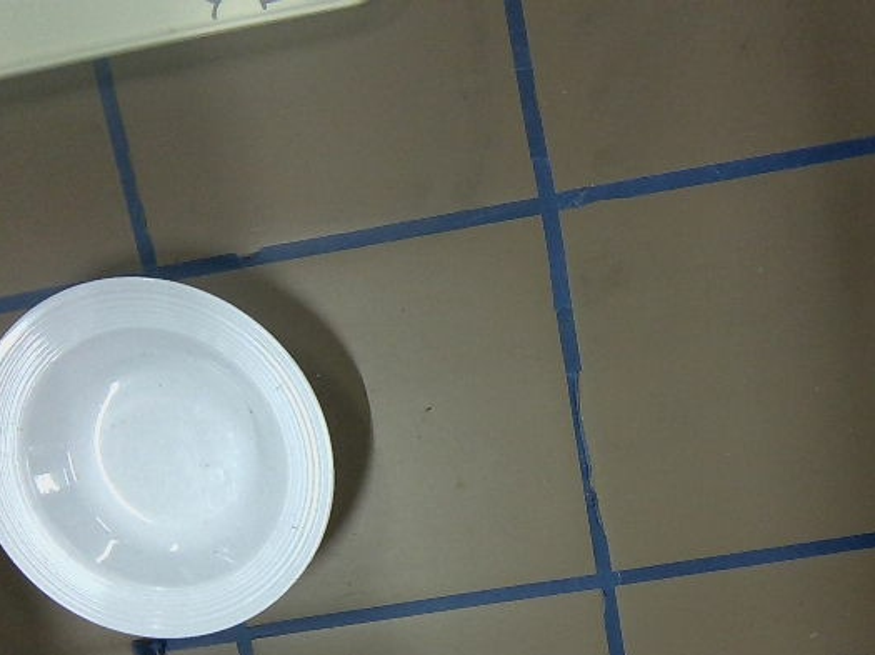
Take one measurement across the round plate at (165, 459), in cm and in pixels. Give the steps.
Real size ≈ 22.1 cm
Edge pixels: (164, 282), (164, 637)
Size in pixels = 637 − 282 = 355 px
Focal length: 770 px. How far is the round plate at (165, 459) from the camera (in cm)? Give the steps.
Depth = focal length × real size ÷ size in pixels = 770 × 22.1 ÷ 355 = 47.9 cm
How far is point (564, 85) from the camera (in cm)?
44.5
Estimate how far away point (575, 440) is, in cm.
48.4
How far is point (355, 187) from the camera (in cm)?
45.8
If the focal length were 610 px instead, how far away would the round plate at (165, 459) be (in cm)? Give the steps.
Depth = focal length × real size ÷ size in pixels = 610 × 22.1 ÷ 355 = 38.0 cm
